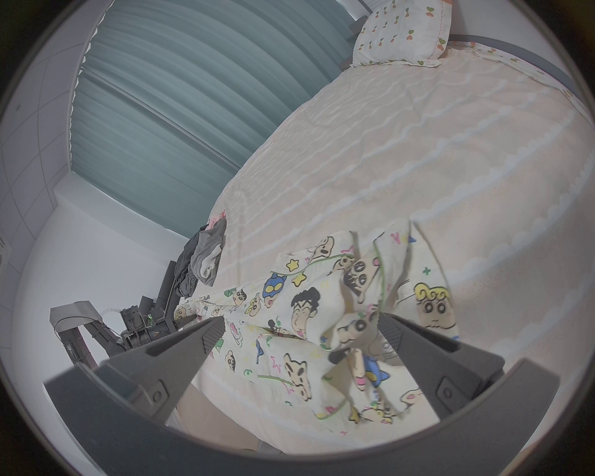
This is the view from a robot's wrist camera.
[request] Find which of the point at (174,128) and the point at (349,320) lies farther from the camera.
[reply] point at (174,128)
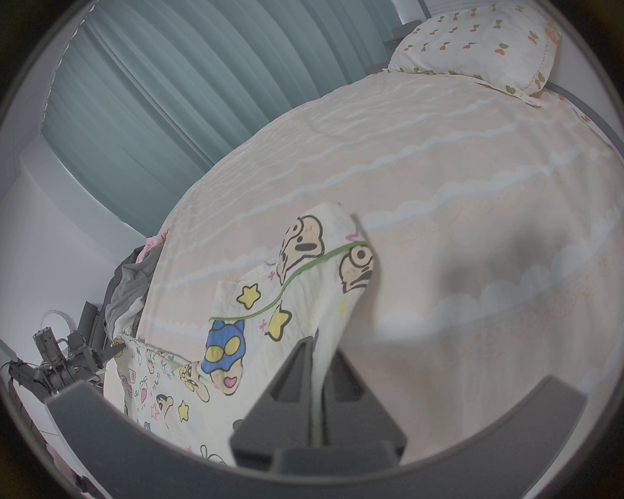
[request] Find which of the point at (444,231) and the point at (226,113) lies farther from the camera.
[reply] point at (226,113)
